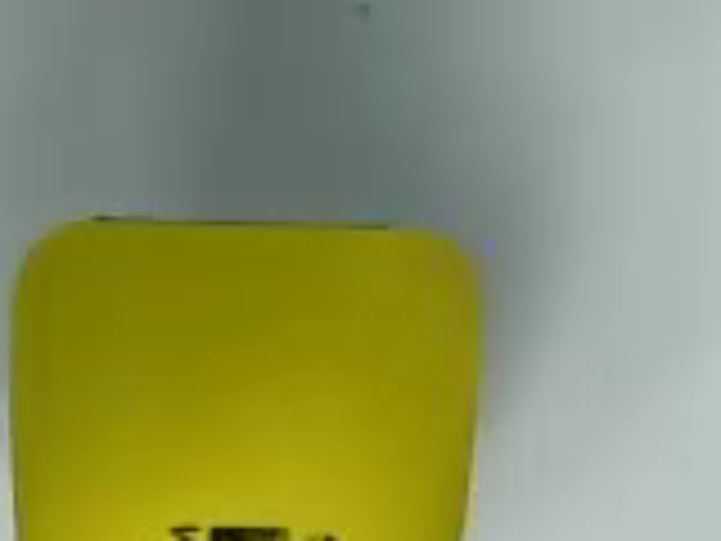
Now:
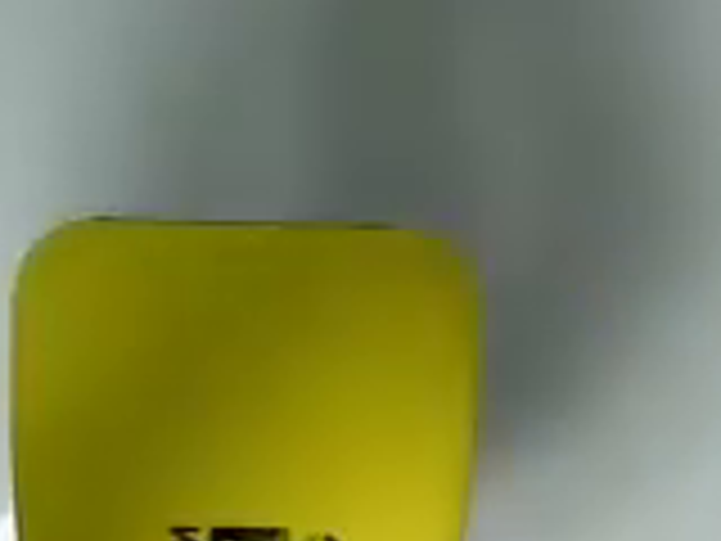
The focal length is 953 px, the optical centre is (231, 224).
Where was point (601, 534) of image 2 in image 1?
out of view
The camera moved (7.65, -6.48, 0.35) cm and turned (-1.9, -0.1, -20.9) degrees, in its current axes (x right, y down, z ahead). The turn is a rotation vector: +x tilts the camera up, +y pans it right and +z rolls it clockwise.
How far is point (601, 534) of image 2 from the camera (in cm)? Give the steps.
In image 1: out of view, so can't triangulate
Depth by eye ≈ 16.0 cm
